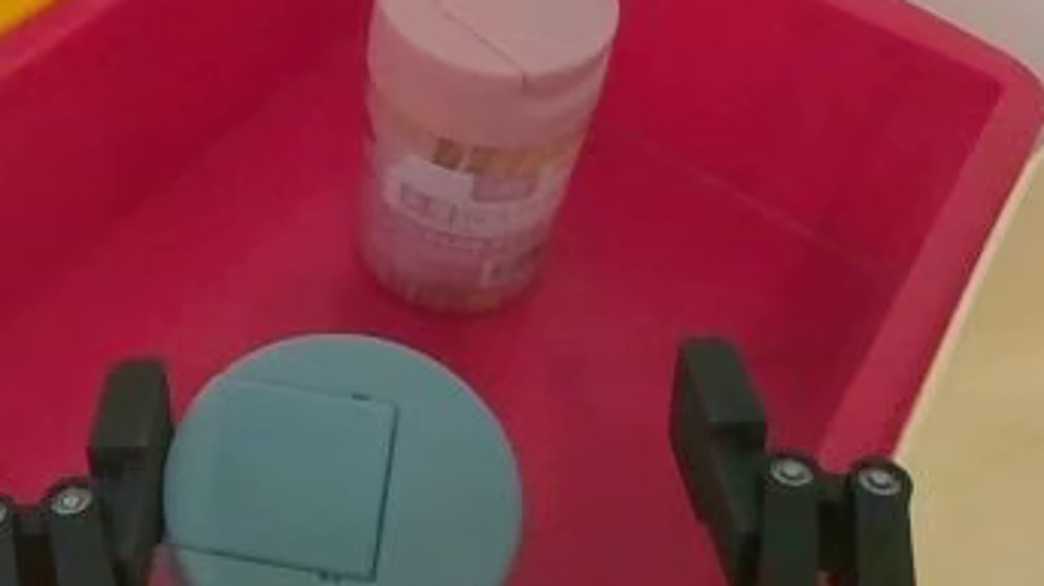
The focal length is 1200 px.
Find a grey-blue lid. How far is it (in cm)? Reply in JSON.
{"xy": [347, 496], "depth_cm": 16.1}
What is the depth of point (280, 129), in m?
0.32
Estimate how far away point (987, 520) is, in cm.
25.9
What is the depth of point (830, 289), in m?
0.29
